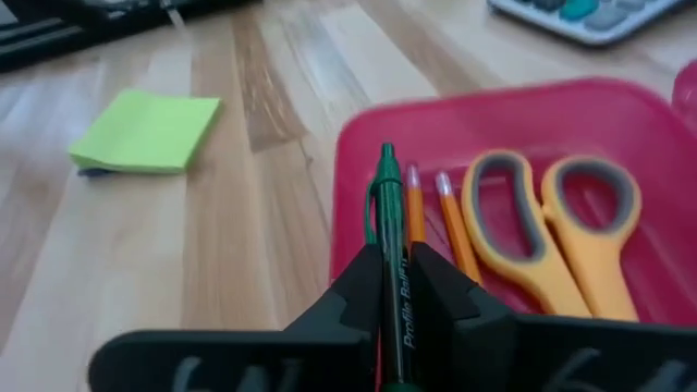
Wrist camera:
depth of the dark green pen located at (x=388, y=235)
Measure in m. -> About 0.102m from the camera.
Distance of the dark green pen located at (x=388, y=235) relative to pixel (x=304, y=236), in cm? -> Best guess: 9.2cm.
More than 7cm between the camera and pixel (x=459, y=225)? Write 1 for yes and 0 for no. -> 1
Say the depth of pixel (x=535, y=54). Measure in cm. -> Looks like 26.9cm.
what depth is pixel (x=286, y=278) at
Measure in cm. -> Close to 17.2cm.
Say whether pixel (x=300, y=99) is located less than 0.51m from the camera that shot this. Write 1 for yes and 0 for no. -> 1
